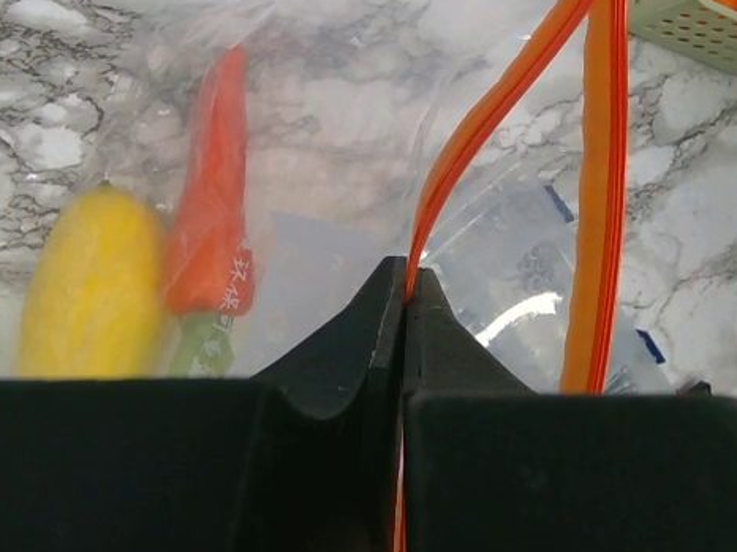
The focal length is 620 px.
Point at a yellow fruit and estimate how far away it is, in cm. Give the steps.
Position in the image: (95, 310)
Edges: (32, 281), (160, 281)
Apparent size = 160 - 32 = 128 px
Actual size ~ 5.9 cm
Depth = focal length * actual size / apparent size = 620 * 5.9 / 128 = 28.6 cm
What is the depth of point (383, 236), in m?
0.379
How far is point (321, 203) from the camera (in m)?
0.365
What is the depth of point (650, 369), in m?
0.404
